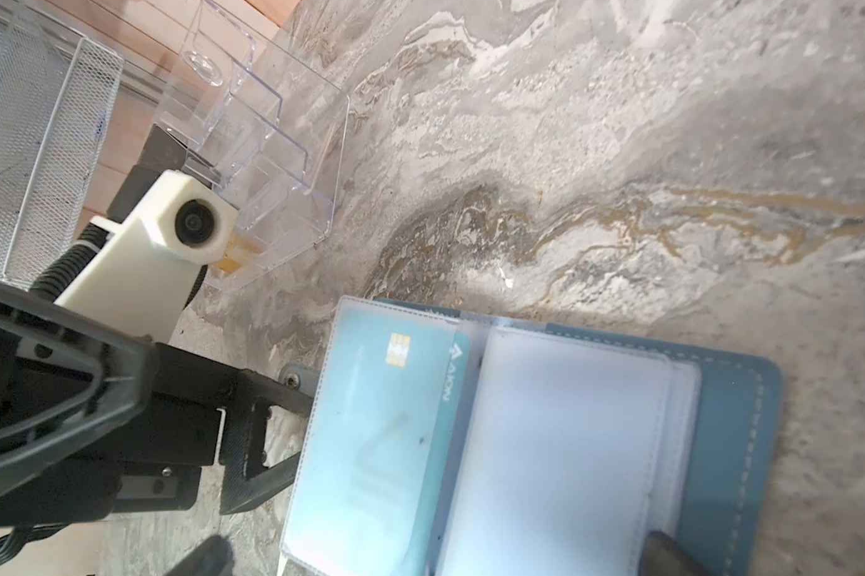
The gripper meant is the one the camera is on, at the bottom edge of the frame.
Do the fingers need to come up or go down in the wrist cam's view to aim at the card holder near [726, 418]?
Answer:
up
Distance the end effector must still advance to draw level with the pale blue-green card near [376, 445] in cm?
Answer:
about 5.7 cm
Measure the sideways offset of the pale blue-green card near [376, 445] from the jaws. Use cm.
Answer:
2.0 cm to the left
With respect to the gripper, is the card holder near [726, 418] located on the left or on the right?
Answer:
right
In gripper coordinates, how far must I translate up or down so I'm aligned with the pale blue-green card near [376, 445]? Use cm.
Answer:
2.2 cm down
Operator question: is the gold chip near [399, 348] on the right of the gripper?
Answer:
nope
